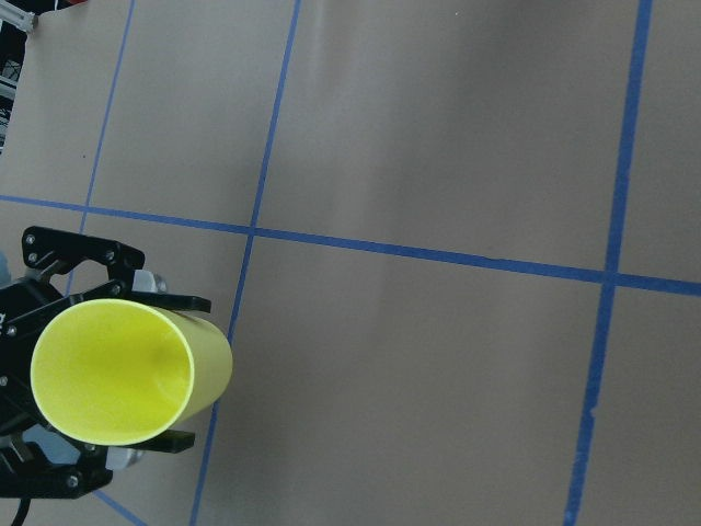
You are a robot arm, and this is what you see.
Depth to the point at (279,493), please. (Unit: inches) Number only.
21.4
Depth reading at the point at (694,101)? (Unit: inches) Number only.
15.1
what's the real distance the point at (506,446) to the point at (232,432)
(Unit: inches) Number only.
12.7
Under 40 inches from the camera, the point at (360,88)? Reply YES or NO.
YES
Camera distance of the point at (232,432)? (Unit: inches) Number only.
23.4
